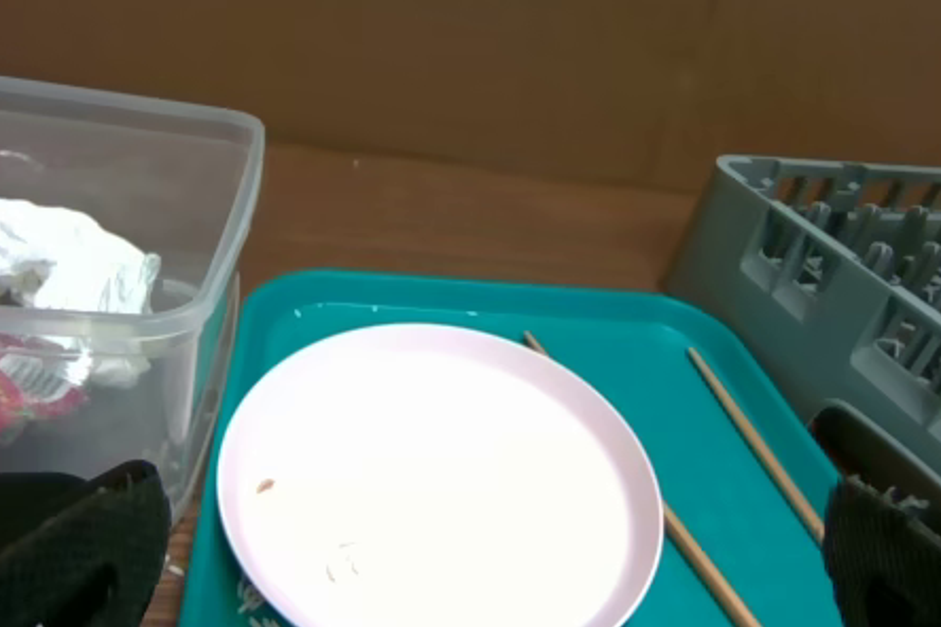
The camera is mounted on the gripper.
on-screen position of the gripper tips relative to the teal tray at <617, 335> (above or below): below
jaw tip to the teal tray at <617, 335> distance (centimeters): 35.4
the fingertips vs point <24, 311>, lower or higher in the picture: lower
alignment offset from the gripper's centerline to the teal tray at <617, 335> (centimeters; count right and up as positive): (7.5, -16.7)
